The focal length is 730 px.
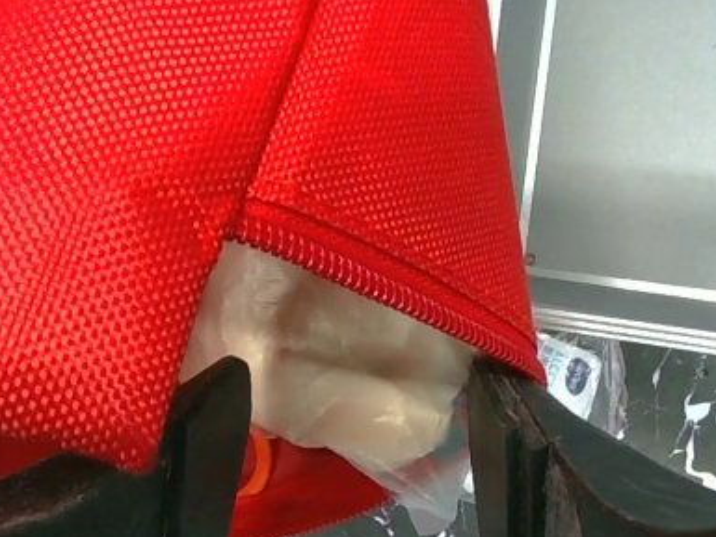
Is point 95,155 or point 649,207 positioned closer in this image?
point 95,155

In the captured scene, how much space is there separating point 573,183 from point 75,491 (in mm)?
244

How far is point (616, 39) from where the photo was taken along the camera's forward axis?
0.909 ft

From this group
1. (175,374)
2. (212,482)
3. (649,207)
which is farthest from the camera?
(649,207)

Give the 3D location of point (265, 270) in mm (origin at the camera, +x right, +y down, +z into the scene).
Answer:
(-18, 0, 141)

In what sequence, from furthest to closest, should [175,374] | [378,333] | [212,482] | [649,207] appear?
1. [649,207]
2. [378,333]
3. [212,482]
4. [175,374]

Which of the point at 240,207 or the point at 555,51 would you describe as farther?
the point at 555,51

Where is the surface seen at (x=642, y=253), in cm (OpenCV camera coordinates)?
(11.0, -0.6, 27.6)

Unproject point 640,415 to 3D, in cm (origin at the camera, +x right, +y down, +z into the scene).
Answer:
(11.2, 5.8, 28.2)

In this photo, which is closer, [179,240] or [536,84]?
[179,240]

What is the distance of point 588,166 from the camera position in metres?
0.283

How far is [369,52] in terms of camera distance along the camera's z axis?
0.112m

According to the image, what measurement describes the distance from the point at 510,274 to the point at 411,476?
5.2 cm

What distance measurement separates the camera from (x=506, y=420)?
10.6cm

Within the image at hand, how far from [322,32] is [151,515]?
0.071m

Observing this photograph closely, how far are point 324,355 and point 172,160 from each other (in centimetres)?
6.2

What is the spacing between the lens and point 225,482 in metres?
0.124

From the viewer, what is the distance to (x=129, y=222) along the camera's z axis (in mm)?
94

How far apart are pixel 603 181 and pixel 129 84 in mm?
222

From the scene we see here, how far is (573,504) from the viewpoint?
0.071 meters

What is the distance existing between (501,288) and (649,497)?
5.6 centimetres

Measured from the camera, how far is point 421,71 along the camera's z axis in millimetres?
118

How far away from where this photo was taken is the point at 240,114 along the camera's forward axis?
10.2cm
